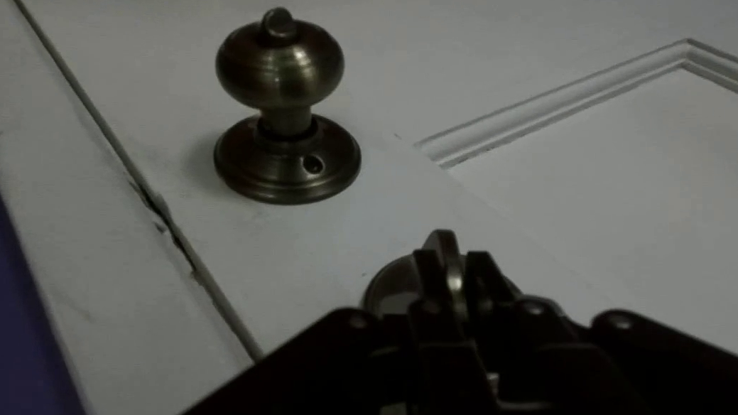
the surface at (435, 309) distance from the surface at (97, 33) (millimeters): 311
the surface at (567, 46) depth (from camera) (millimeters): 383
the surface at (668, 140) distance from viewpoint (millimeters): 338
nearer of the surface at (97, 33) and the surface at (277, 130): surface at (277, 130)
